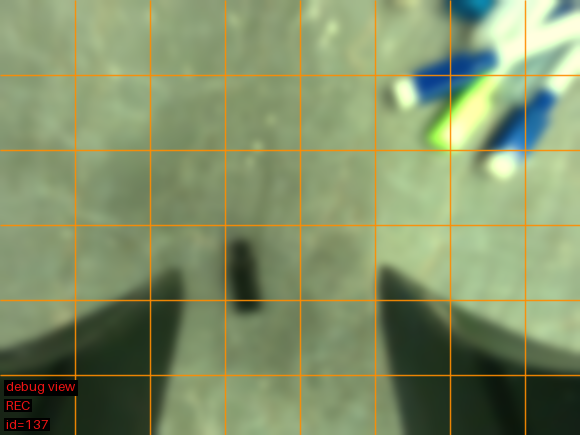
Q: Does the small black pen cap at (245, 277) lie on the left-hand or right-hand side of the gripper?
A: left
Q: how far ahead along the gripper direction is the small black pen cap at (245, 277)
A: 0.020 m
